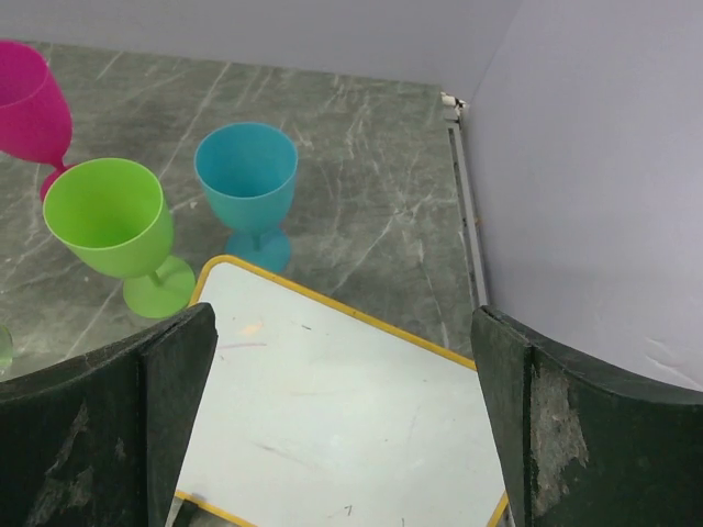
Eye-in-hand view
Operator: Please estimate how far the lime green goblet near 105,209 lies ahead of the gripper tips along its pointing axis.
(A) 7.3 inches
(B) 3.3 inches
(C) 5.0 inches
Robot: (A) 7.3 inches
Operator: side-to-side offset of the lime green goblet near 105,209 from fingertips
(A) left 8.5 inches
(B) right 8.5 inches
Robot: (A) left 8.5 inches
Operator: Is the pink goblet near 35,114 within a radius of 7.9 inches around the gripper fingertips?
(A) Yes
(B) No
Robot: (B) No
